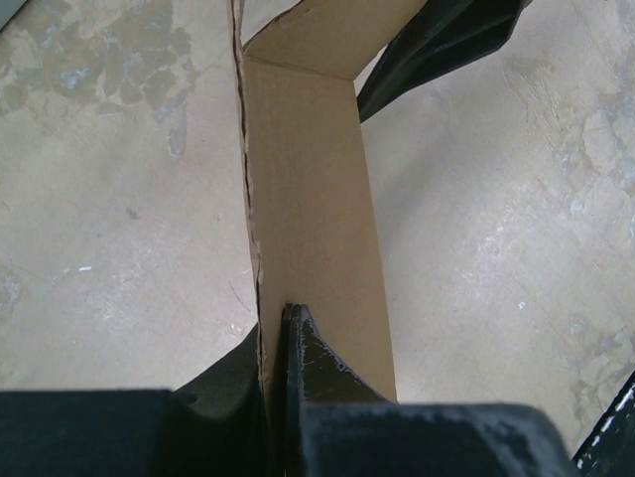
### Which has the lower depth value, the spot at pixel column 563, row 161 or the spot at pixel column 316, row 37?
spot at pixel column 316, row 37

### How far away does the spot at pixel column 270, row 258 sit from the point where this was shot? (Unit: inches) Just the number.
5.4

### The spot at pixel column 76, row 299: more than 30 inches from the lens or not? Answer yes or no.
No

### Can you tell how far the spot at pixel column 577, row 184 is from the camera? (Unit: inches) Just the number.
12.2

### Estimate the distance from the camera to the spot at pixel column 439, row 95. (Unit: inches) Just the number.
12.1

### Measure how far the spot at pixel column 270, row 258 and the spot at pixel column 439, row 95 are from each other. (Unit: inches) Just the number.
9.0

